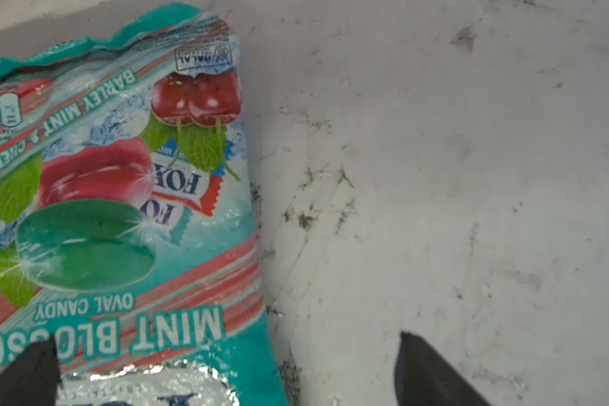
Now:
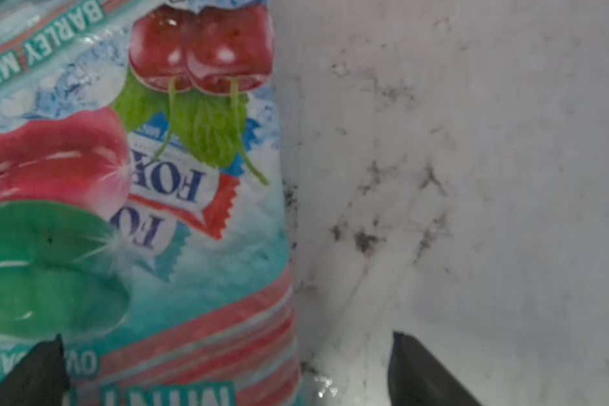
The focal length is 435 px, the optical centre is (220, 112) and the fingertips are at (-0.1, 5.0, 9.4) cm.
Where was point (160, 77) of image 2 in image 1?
[171, 117]
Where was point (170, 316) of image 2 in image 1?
[180, 266]
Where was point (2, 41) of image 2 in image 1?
[68, 96]
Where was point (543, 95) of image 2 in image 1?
[406, 122]
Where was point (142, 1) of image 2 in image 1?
[160, 70]
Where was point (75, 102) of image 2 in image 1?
[116, 134]
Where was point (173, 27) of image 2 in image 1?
[179, 86]
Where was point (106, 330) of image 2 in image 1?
[139, 279]
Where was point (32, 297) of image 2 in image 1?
[89, 262]
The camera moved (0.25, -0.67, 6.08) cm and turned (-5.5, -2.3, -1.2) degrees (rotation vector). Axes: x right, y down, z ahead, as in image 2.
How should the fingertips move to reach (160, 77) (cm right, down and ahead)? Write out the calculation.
Match in image 1: (171, 117)
Lens distortion: small
Corrected for the turn = (171, 117) rotated by (5.5, 2.3, 1.2) degrees = (189, 74)
Disparity in x = 189 - 160 = 29 px
Pixels from centre = 189 - 220 = -31 px
Depth = (focal length * move right - pixels from centre * move ahead) / disparity = (435 * 0.25 - (-31) * 6.08) / 29 = (108.75 - (-188.48)) / 29 = 297.23 / 29 = 10.2 cm
Right of the camera = (x - centre x) * depth / focal length = (160 - 220) * 10.2 / 435 = -1.4 cm
Down from the camera = (y - centre y) * depth / focal length = (77 - 112) * 10.2 / 435 = -0.8 cm
Offset = (right, down, depth) - fingertips = (-1.4, -0.8, 10.2) - (-0.1, 5.0, 9.4) = (-1.3, -5.8, 0.8) cm
Between the fingers? no
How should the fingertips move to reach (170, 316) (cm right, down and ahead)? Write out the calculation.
Match in image 1: (180, 266)
Lens distortion: small
Corrected for the turn = (180, 266) rotated by (5.5, 2.3, 1.2) degrees = (196, 219)
Disparity in y = 219 - 316 = -97 px
Pixels from centre = 219 - 112 = 107 px
Depth = (focal length * move down - pixels from centre * move ahead) / disparity = (435 * (-0.67) - 107 * 6.08) / (-97) = (-291.45 - 650.56) / (-97) = -942.01 / (-97) = 9.7 cm
Right of the camera ~ -1.1 cm
Down from the camera ~ 4.3 cm
Offset = (right, down, depth) - fingertips = (-1.1, 4.3, 9.7) - (-0.1, 5.0, 9.4) = (-1.0, -0.7, 0.3) cm
Between the fingers? maybe
